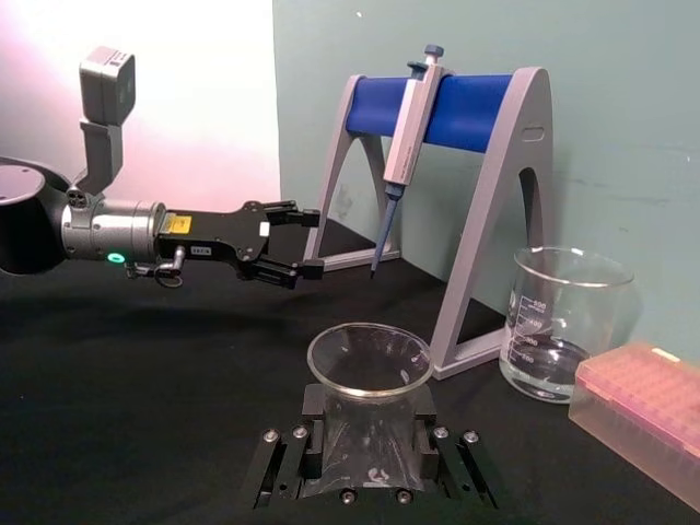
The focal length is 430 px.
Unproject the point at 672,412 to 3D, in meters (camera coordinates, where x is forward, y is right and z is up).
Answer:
(0.294, 0.224, -0.104)

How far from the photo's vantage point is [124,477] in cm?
29.2

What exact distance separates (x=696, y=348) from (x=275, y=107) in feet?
3.17

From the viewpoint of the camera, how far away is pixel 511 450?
0.33 metres

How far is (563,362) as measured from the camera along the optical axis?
0.36m

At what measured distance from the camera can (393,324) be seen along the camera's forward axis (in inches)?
19.73

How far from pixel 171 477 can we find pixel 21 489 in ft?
0.31

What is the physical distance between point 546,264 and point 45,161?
997mm

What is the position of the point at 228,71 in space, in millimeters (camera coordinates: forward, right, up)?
(993, -277, 444)

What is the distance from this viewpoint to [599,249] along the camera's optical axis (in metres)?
0.41

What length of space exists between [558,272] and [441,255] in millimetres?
226

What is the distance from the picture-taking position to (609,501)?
286 millimetres

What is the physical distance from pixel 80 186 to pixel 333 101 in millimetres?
574

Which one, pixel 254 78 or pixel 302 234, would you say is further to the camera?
pixel 254 78

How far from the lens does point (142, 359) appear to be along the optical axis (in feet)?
1.38

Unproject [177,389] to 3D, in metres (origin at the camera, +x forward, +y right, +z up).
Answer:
(0.380, -0.150, -0.113)

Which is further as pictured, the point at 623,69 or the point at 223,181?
the point at 223,181

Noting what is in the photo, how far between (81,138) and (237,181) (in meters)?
0.35

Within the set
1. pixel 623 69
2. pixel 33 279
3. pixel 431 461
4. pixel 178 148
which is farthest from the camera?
pixel 178 148

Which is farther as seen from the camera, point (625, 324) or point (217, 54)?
point (217, 54)

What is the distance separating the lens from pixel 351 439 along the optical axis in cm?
15.2

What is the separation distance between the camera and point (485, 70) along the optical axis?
1.636ft

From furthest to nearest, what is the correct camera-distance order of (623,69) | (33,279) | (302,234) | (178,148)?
(178,148), (302,234), (33,279), (623,69)
